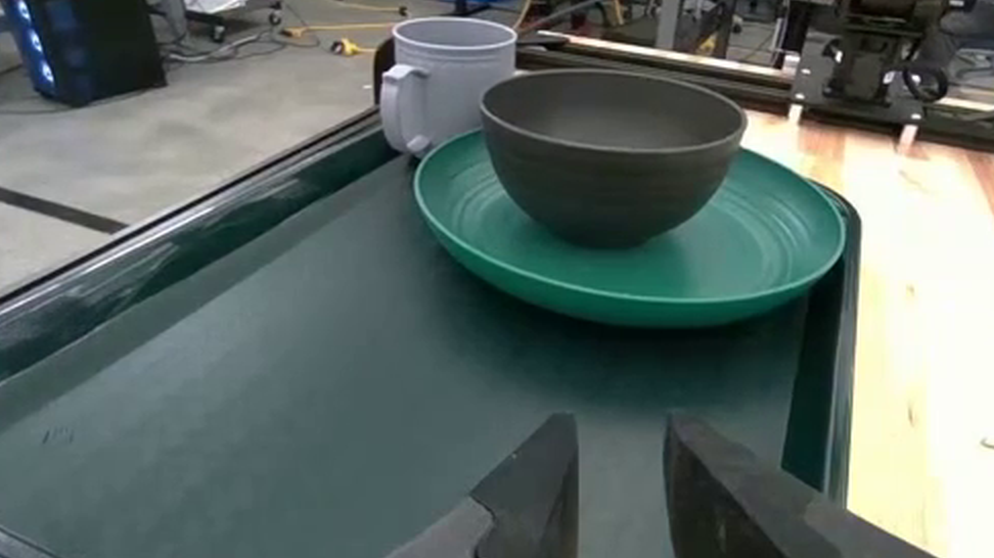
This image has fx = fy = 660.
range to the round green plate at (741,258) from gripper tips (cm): 31.3
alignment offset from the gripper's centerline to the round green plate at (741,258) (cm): 9.4 right, 4.2 down
